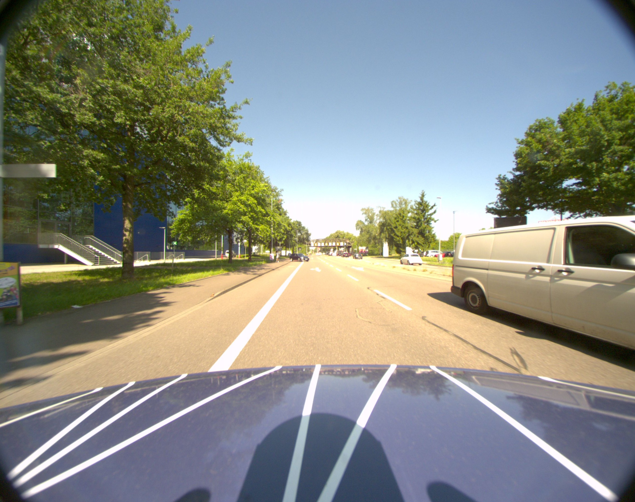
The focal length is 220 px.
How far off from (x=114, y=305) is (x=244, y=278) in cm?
678

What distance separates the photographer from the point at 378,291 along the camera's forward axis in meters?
9.03

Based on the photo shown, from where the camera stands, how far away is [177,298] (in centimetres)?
767

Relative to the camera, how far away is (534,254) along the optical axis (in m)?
3.81

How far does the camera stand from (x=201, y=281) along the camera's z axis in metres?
11.9

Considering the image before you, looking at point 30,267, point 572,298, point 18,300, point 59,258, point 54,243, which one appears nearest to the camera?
point 572,298

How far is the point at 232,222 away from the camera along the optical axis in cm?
2319

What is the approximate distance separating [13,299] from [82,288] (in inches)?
317

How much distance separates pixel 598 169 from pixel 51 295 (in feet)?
97.2

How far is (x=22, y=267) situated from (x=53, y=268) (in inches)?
92.4

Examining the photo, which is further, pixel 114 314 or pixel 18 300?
pixel 114 314

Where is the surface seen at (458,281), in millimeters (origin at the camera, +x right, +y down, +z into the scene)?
(3448, 694, 5516)

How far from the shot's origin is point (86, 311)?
594 cm

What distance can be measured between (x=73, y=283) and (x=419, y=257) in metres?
28.7

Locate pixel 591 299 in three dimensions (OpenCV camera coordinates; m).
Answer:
(3.63, 0.62, 2.97)

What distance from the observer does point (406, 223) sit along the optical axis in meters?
52.2

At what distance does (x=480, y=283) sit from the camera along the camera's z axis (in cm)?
482

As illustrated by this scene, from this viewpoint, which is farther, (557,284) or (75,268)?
(75,268)

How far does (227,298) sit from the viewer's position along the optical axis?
26.8 ft

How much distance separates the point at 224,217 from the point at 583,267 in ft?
79.7

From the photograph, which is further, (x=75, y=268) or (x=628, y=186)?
(x=75, y=268)

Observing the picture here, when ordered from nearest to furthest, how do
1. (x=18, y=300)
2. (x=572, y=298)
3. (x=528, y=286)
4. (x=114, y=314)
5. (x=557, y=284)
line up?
(x=572, y=298) < (x=557, y=284) < (x=528, y=286) < (x=18, y=300) < (x=114, y=314)

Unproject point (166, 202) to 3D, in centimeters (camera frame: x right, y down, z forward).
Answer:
(-1067, -354, 1559)
